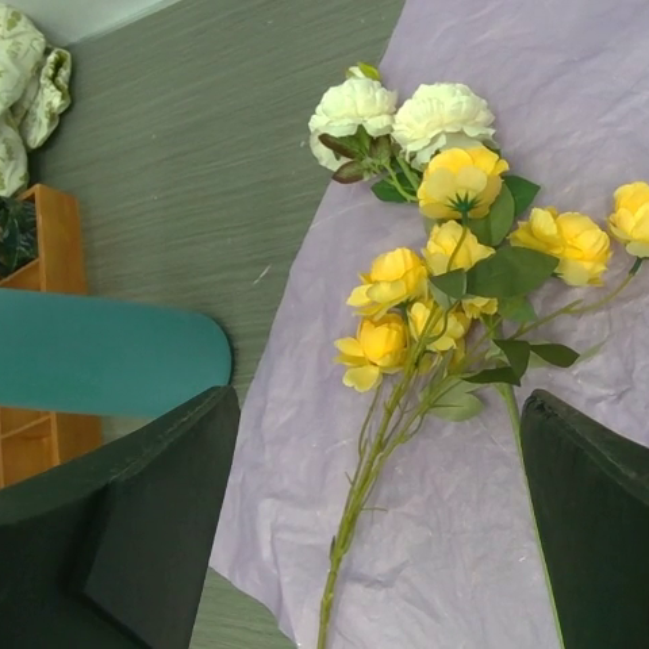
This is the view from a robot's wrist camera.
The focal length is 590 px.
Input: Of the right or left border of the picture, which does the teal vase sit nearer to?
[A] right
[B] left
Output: B
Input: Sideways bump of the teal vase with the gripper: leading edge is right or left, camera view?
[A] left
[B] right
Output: A
